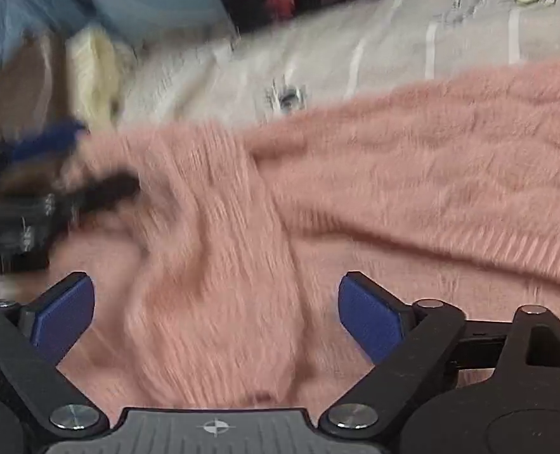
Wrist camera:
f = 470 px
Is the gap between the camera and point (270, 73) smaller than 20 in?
Yep
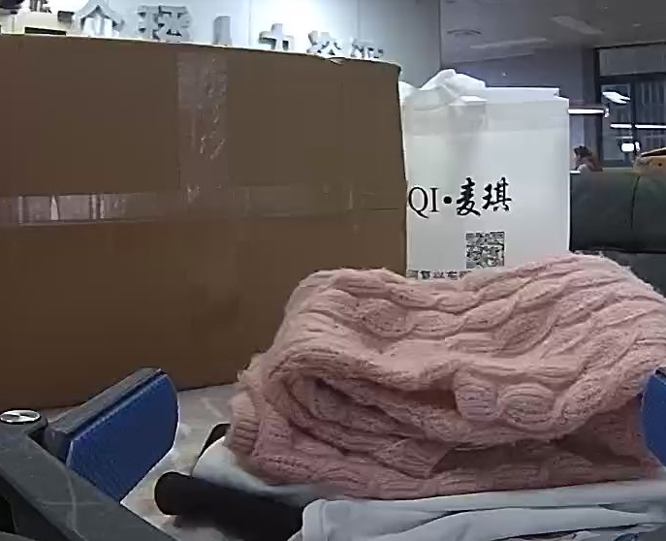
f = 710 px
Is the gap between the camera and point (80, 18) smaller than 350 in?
Yep
